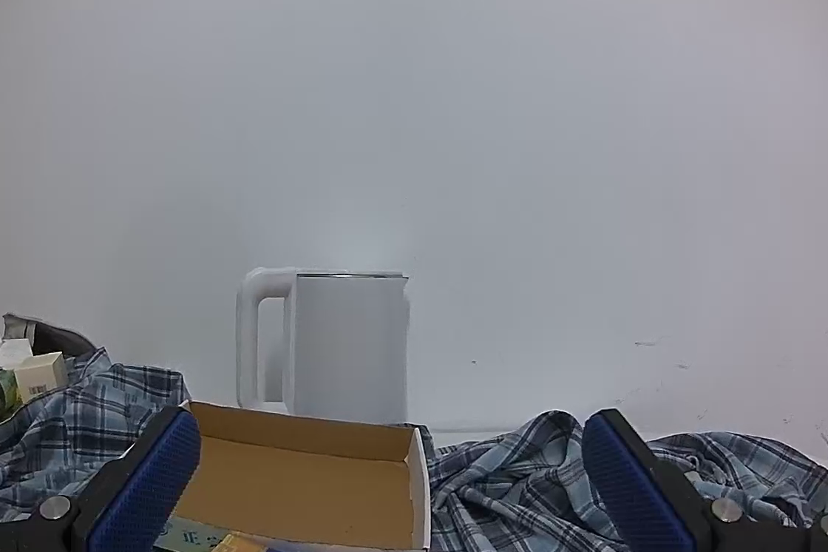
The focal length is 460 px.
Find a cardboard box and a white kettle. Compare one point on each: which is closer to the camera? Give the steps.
Cardboard box: at (334, 494), depth ≈ 36.2 cm
White kettle: at (342, 320), depth ≈ 46.2 cm
Depths: 36.2 < 46.2
Closer to the camera: cardboard box
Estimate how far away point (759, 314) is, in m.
0.556
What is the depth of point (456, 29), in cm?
56.1
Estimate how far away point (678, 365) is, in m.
0.569
